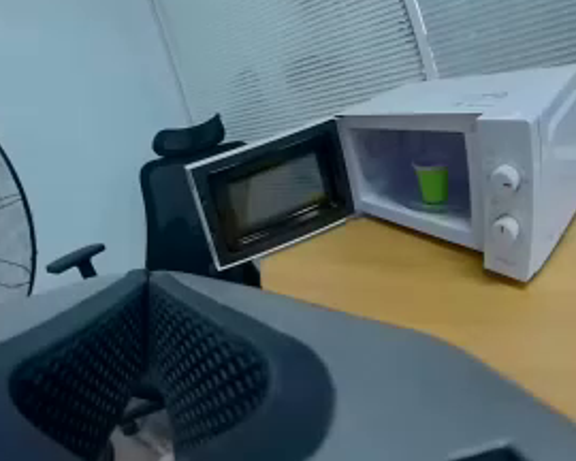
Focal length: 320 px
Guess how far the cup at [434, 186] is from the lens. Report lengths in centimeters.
69.8 centimeters
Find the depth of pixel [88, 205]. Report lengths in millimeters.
1284 millimeters
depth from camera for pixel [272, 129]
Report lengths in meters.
1.409 meters
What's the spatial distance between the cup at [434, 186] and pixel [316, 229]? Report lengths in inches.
10.7 inches
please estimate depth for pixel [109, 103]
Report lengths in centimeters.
129.2 centimeters
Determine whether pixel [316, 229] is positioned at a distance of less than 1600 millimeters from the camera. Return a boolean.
true
